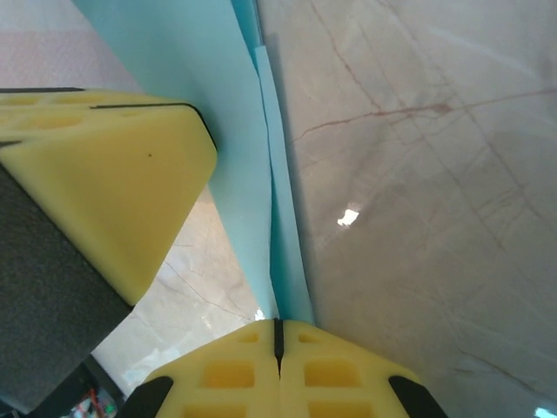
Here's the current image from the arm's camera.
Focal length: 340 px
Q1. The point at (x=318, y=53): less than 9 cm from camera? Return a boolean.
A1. true

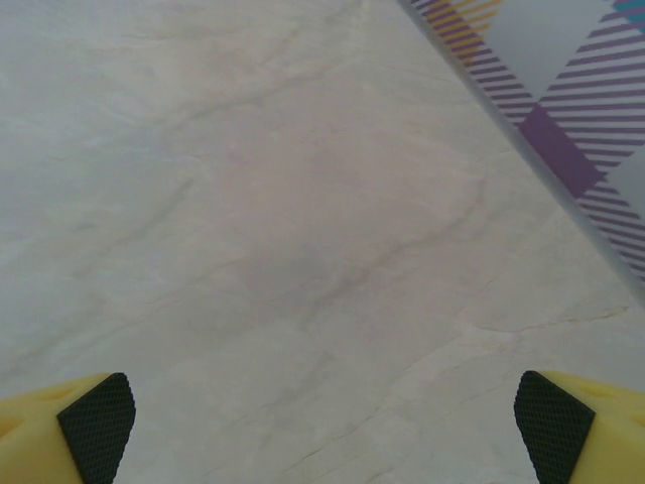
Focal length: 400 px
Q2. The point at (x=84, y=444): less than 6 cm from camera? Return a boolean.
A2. false

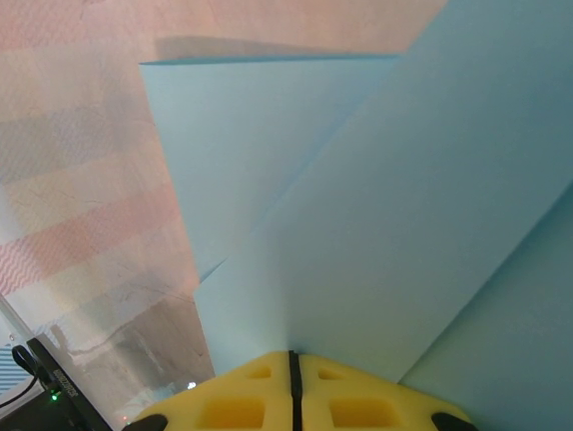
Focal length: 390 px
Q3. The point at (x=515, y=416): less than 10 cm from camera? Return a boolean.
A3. true

